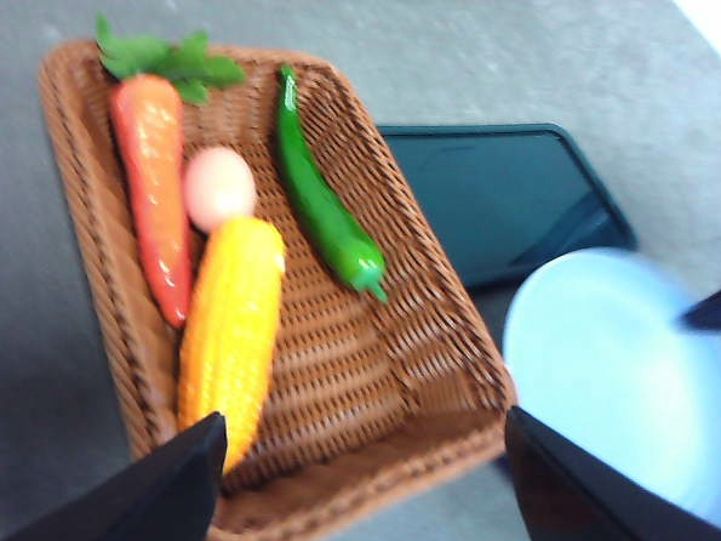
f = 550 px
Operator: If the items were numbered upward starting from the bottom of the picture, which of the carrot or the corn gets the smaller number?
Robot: the corn
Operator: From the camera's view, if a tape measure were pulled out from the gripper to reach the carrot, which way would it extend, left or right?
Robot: left
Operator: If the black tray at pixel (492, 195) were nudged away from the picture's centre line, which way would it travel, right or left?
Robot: right
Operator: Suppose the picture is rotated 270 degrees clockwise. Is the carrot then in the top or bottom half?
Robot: bottom
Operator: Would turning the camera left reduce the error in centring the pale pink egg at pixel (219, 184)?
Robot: yes
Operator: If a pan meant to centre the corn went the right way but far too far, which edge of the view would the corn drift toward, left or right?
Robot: right
